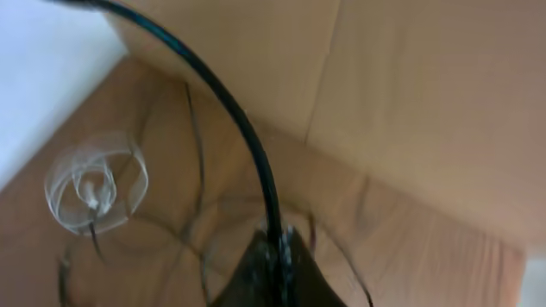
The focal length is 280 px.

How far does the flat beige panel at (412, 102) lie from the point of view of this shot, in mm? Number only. 325
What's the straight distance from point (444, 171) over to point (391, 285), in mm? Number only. 187
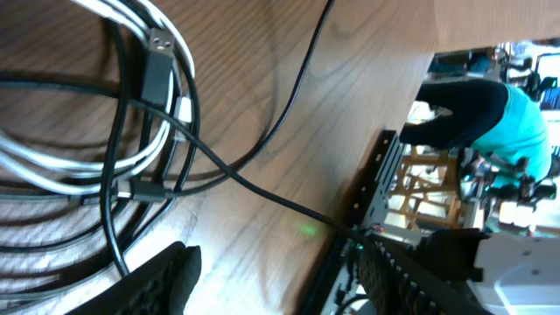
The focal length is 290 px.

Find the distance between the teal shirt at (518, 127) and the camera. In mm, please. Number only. 1217
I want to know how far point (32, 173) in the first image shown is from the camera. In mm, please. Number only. 479
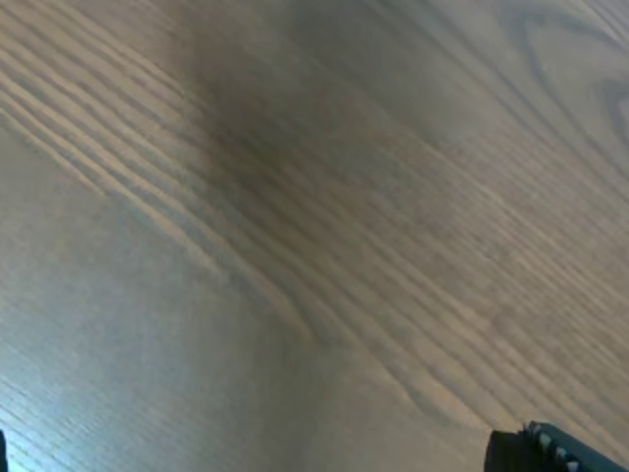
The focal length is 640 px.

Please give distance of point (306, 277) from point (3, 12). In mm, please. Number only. 226
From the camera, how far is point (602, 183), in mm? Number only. 440
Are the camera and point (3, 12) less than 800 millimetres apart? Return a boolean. True
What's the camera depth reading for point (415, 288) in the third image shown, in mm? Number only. 391
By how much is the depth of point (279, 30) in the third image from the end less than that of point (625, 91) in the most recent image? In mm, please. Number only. 120
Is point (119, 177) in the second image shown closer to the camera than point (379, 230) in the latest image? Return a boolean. True
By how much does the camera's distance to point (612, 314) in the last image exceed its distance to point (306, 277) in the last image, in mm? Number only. 60
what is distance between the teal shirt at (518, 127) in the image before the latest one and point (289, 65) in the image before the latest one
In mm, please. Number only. 1393
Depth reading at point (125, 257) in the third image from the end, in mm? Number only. 433
